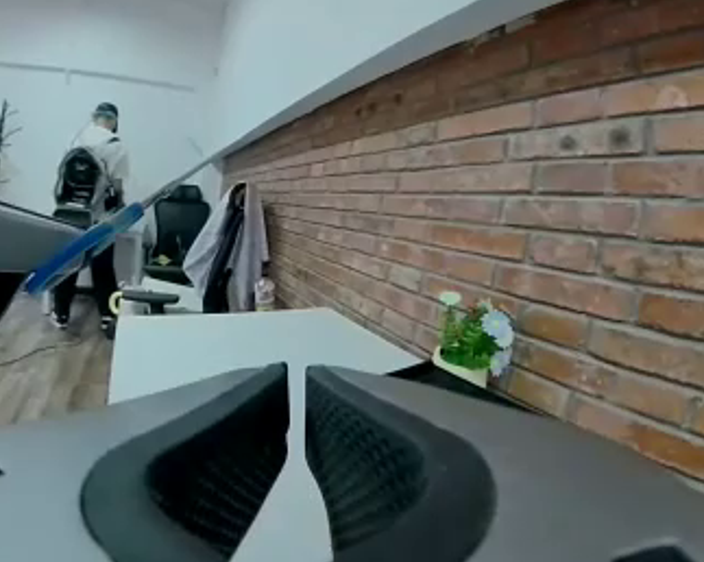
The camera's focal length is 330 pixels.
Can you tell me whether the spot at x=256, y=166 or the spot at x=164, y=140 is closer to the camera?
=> spot at x=256, y=166
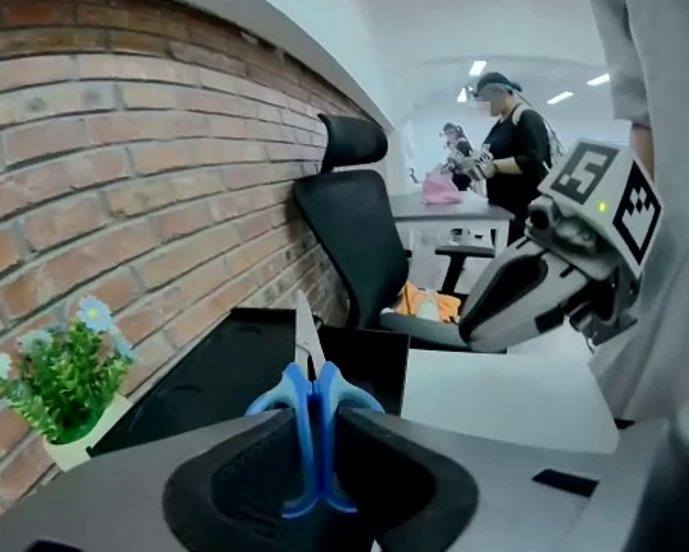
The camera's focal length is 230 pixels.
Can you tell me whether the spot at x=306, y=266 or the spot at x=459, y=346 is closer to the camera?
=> spot at x=459, y=346
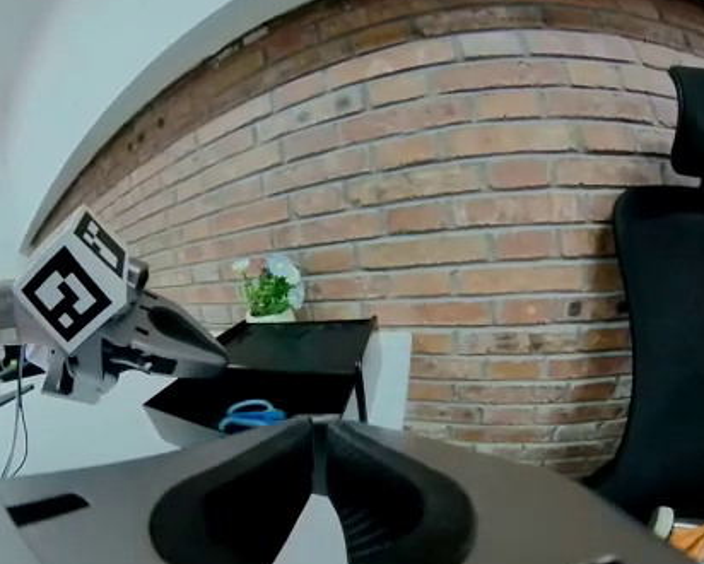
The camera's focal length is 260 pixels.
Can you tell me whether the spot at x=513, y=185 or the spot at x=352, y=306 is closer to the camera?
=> spot at x=513, y=185
